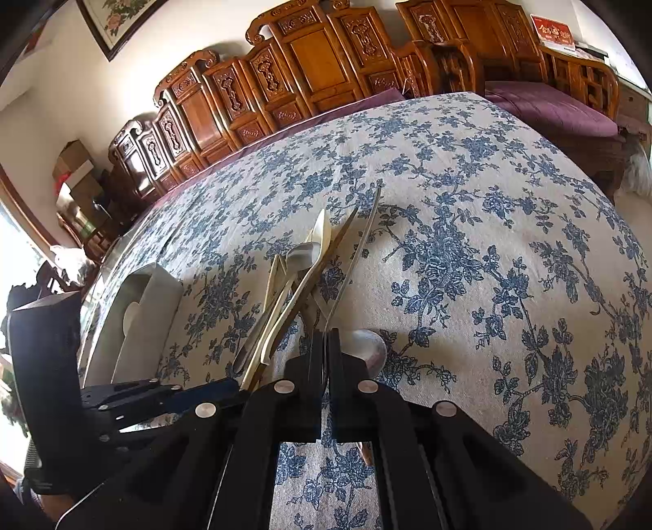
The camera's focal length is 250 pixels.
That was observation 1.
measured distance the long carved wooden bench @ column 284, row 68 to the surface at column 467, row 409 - 52 in.
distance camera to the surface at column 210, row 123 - 43 in.
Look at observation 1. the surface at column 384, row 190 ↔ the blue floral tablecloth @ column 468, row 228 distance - 4 in.
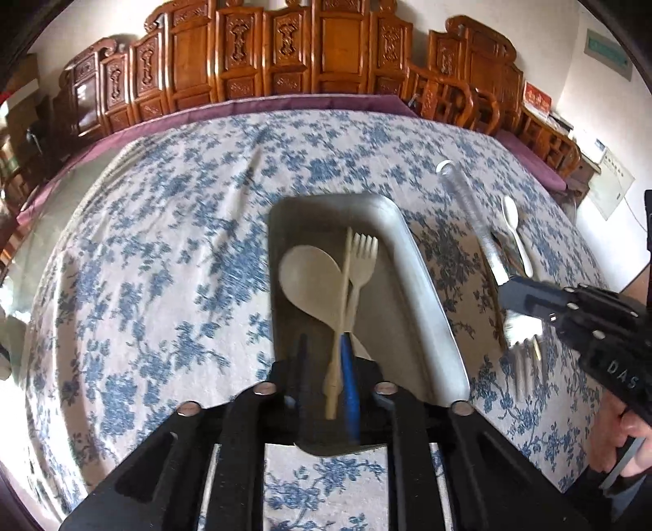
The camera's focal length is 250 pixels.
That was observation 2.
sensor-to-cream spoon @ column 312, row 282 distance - 8 in.
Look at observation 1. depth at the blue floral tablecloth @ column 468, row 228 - 7 in.
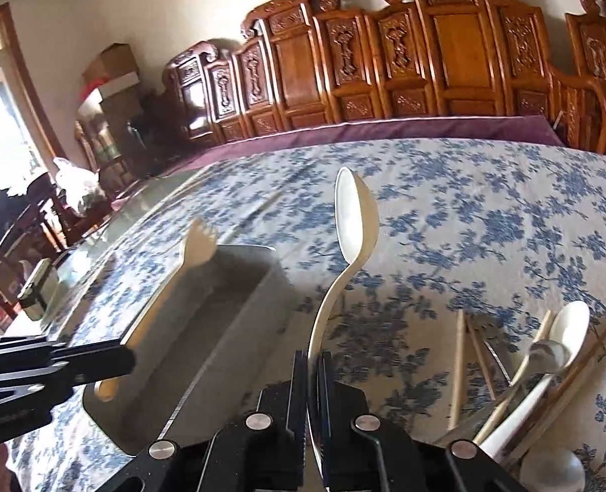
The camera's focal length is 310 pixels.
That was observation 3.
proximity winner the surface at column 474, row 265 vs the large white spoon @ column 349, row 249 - The large white spoon @ column 349, row 249.
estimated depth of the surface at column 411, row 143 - 21 in.
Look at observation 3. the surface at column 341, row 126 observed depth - 45 in.
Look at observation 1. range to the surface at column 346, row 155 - 14 in.
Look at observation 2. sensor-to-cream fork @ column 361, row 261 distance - 9 in.
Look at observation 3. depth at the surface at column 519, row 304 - 8 in.
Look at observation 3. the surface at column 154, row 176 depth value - 61 in.
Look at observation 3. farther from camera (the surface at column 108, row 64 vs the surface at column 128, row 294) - The surface at column 108, row 64.
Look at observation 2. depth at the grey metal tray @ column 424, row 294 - 7 in.
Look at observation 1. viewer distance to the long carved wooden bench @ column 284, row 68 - 34 in.
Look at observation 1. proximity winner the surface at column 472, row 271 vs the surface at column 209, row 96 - The surface at column 472, row 271.
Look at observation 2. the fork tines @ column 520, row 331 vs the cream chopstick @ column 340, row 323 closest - The fork tines.
